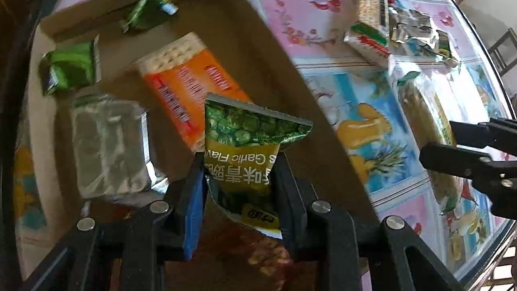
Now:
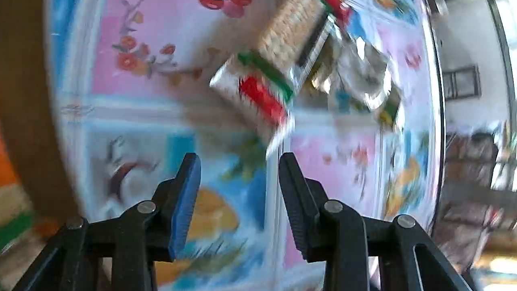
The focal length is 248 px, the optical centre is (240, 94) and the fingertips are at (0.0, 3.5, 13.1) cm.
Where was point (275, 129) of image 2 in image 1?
[388, 63]
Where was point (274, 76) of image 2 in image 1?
[374, 34]
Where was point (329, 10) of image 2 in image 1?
out of view
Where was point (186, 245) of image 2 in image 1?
[367, 147]
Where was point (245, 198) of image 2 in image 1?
[388, 109]
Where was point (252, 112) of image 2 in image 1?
[372, 52]
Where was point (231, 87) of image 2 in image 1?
[356, 41]
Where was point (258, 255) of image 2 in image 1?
[411, 153]
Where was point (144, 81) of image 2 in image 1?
[308, 48]
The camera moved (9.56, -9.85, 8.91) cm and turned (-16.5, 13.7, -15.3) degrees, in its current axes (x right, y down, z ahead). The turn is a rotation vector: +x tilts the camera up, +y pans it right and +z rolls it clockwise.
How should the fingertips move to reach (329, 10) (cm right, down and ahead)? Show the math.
Match in image 1: out of view, so can't triangulate
Depth ~ 21.4 cm
Right of the camera ~ 8.4 cm
Down from the camera ~ -7.9 cm
Offset = (right, down, depth) - fingertips = (8.4, -7.9, 21.4) - (0.0, 3.5, 13.1) = (8.4, -11.4, 8.3) cm
Between the fingers? no
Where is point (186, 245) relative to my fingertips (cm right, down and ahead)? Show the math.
Match in image 1: (367, 147)
Lens distortion: too large to triangulate
Depth ~ 14.9 cm
Right of the camera ~ -3.8 cm
Down from the camera ~ 10.8 cm
Offset = (right, down, depth) - fingertips = (-3.8, 10.8, 14.9) - (0.0, 3.5, 13.1) = (-3.8, 7.3, 1.8) cm
Between the fingers? no
